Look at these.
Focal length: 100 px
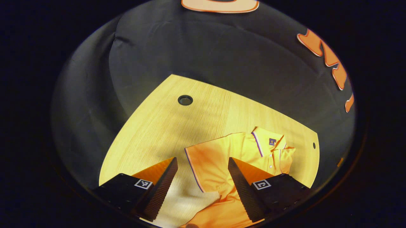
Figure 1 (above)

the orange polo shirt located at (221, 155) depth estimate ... 256 mm
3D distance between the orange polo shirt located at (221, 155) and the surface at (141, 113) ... 306 mm
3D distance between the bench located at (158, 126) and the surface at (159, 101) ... 120 mm
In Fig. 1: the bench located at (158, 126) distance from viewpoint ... 294 mm
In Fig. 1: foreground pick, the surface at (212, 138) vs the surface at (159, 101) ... the surface at (212, 138)
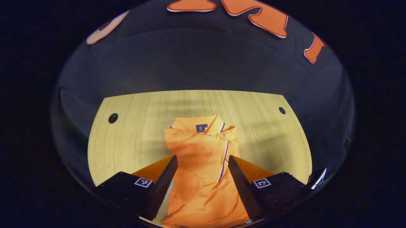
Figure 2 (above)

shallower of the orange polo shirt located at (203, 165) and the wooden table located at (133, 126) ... the orange polo shirt
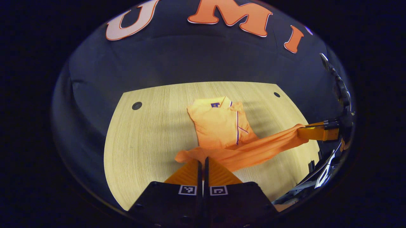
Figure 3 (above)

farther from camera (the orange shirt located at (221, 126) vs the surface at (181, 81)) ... the surface at (181, 81)
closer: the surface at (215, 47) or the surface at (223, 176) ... the surface at (223, 176)
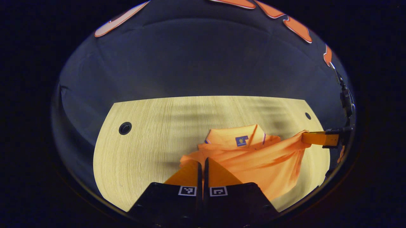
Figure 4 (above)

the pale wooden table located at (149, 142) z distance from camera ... 272 mm
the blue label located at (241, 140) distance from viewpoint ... 273 mm
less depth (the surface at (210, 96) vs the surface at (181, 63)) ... the surface at (181, 63)
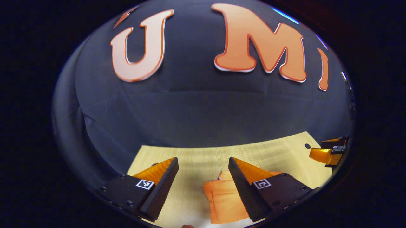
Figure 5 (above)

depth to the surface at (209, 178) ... 300 mm
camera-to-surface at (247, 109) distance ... 322 mm
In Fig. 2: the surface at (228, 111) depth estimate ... 403 mm
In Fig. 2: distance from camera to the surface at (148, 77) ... 341 mm
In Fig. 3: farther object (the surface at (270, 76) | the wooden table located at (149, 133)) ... the surface at (270, 76)
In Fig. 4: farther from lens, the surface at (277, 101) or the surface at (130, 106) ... the surface at (277, 101)
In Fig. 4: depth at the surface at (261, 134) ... 282 mm
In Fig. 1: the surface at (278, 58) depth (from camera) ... 225 mm
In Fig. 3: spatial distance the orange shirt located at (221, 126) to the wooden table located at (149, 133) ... 255 mm
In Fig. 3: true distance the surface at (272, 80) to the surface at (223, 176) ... 652 mm
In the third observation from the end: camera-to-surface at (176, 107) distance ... 387 mm
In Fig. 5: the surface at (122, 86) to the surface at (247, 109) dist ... 475 mm
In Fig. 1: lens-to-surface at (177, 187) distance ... 196 mm
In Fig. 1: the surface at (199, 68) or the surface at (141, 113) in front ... the surface at (141, 113)
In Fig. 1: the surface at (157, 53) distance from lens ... 339 mm
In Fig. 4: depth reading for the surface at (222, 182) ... 81 mm
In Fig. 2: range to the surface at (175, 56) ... 279 mm
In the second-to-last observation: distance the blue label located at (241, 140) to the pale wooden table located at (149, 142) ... 277 mm
